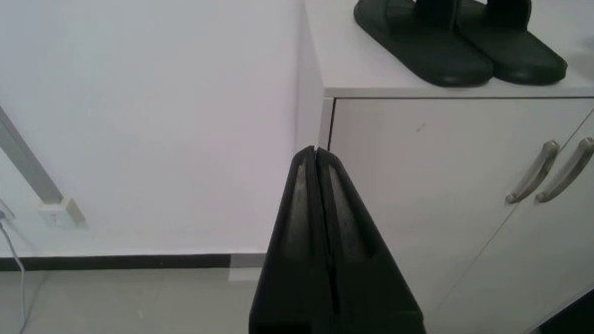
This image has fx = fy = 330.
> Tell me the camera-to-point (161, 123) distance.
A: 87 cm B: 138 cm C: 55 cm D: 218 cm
C
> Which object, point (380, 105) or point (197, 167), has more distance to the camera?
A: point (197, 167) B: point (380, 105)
A
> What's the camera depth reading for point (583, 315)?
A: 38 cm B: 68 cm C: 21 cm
B
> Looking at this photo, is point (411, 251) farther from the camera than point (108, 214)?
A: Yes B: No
B
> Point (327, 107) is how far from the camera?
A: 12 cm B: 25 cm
B
